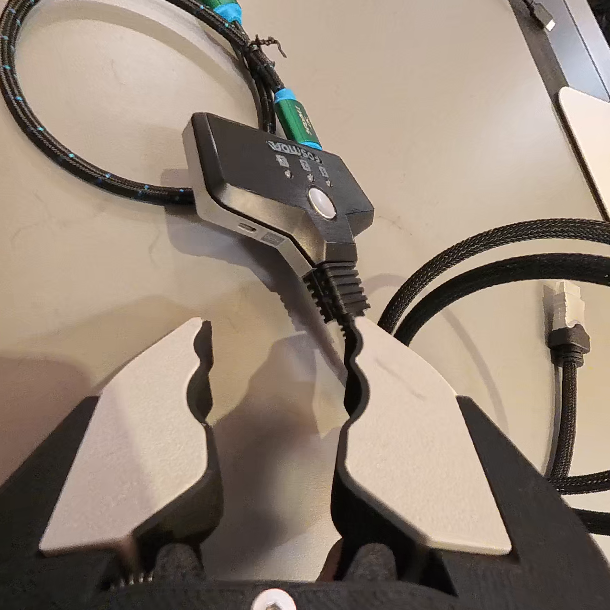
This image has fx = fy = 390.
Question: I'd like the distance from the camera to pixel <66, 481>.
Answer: ~0.066 m

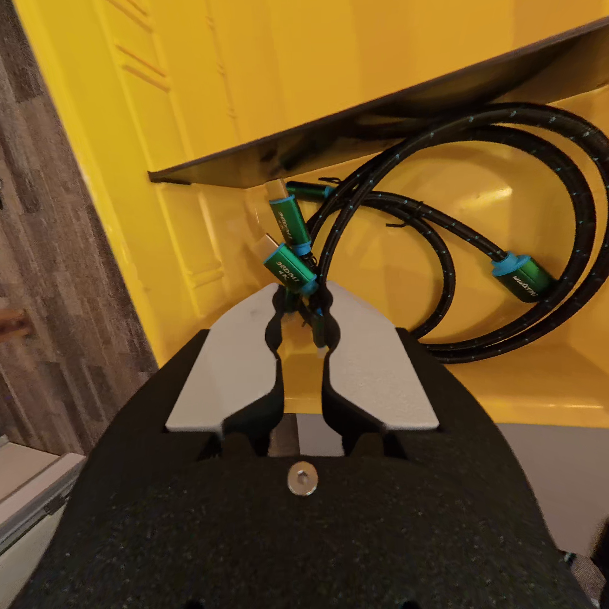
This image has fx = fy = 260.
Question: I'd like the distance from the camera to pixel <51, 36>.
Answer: ~0.083 m

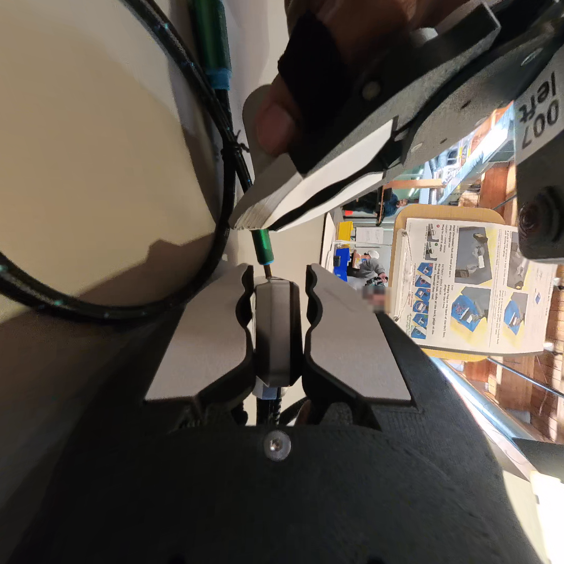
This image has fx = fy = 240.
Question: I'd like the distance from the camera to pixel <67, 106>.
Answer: ~0.069 m

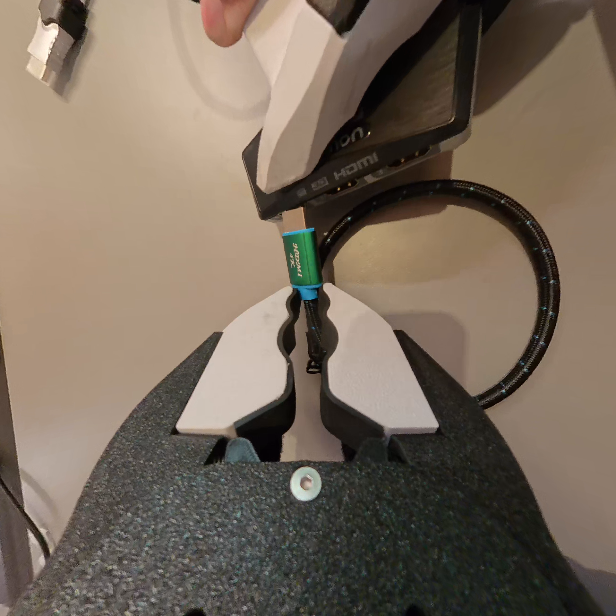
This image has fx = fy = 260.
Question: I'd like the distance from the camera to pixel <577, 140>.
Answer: ~0.111 m

